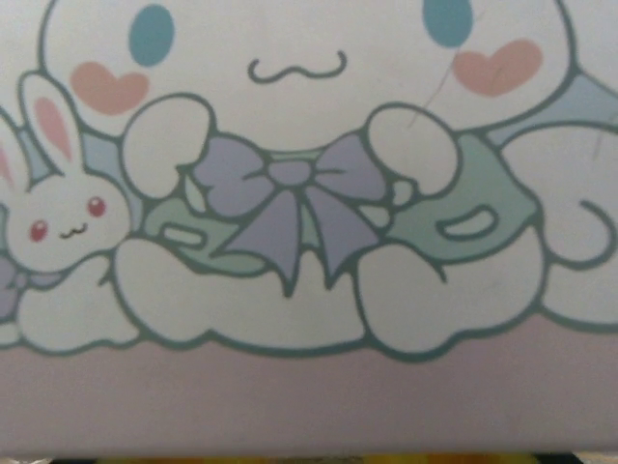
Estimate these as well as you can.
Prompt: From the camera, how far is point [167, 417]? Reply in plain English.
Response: Looking through the camera, point [167, 417] is about 4 cm away.

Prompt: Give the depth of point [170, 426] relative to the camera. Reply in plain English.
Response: The camera is separated from point [170, 426] by 4 cm.

